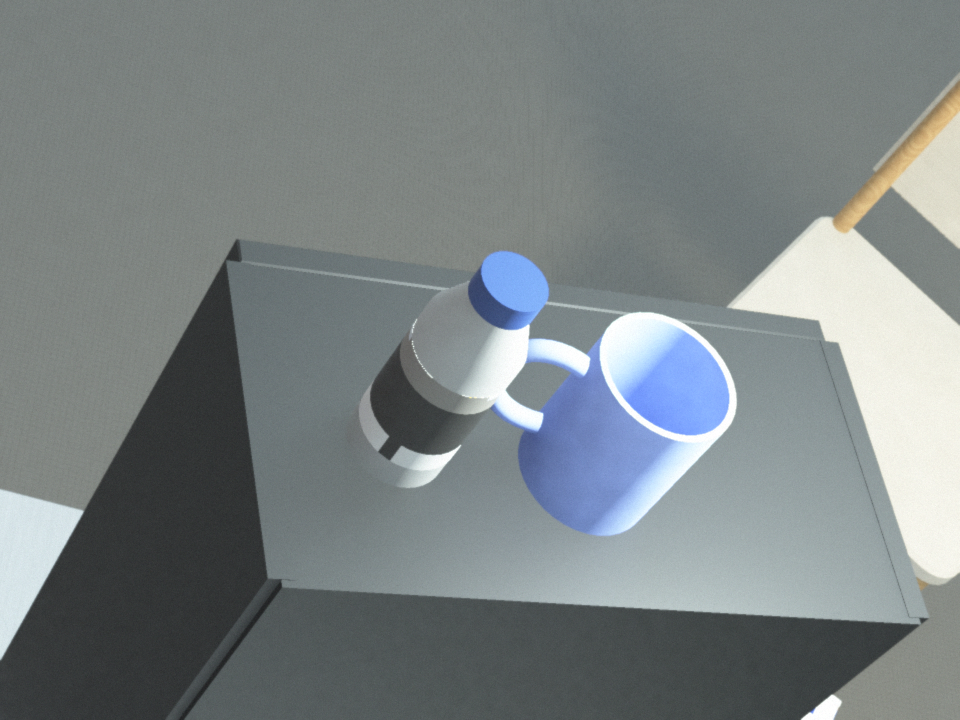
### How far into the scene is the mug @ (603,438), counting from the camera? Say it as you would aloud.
eighty-six centimetres

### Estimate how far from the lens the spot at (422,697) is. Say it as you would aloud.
ninety-four centimetres

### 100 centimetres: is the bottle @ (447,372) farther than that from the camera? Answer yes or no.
no

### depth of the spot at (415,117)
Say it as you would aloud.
three hundred twenty-three centimetres

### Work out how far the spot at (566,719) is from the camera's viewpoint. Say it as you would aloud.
ninety-nine centimetres

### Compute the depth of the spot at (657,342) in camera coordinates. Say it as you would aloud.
ninety centimetres

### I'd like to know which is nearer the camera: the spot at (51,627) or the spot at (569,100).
the spot at (51,627)

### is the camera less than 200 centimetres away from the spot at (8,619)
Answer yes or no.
yes

